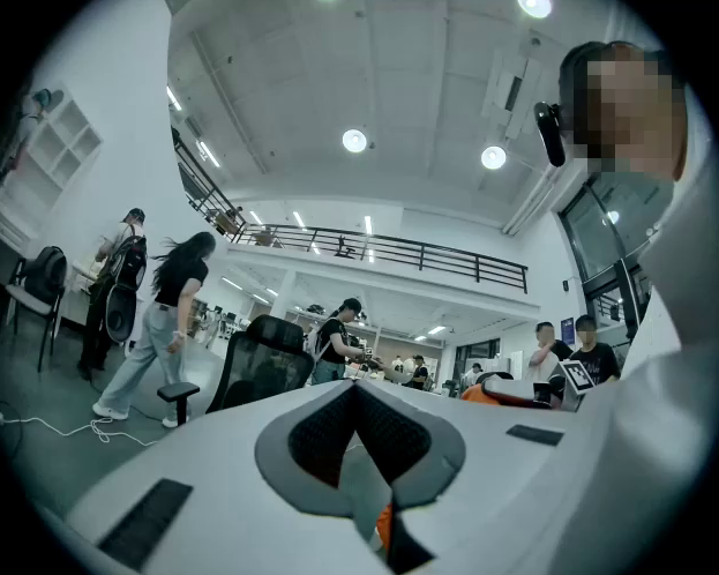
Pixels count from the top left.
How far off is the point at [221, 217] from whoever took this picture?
about 147.2 inches
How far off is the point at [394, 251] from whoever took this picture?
about 151.8 inches
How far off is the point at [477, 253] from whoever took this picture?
about 148.6 inches
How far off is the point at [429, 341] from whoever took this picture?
about 232.8 inches
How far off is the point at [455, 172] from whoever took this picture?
about 150.3 inches
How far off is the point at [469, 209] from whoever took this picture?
about 158.3 inches
